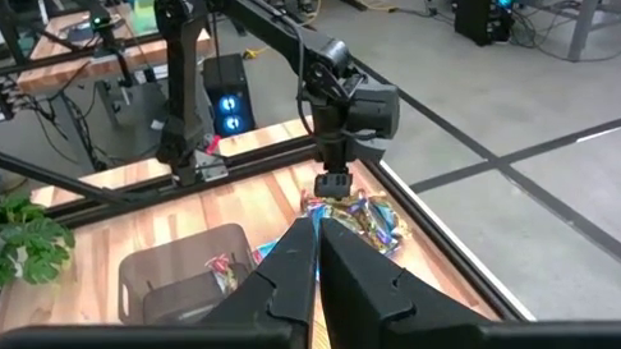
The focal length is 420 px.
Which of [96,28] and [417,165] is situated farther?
[417,165]

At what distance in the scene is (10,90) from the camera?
160.9cm

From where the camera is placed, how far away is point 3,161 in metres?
0.692

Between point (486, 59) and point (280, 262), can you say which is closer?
point (280, 262)

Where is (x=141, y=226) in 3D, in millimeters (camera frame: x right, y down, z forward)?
(-334, 103, 800)

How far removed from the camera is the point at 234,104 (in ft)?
7.320

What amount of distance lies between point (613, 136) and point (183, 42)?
252.8cm

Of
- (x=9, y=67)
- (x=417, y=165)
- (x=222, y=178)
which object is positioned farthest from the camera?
(x=417, y=165)

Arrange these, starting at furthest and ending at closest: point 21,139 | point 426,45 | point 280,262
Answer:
point 426,45
point 21,139
point 280,262

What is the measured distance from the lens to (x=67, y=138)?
1.760m

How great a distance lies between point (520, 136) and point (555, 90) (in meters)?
0.669

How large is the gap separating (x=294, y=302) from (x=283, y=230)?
70.6 cm

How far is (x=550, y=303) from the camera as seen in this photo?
61.22 inches

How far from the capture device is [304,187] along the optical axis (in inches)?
33.81

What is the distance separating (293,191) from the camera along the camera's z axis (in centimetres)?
85.0

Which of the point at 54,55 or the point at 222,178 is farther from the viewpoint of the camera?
the point at 54,55

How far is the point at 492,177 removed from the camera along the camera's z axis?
2167mm

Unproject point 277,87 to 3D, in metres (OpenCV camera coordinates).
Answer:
(-0.262, -0.685, 3.269)

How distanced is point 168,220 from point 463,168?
5.917ft

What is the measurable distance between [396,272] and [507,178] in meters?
2.287

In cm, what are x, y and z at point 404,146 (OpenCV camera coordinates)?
(53.8, -16.3, 245.2)

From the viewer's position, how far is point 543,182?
2.100 metres

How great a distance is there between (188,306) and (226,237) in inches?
4.78
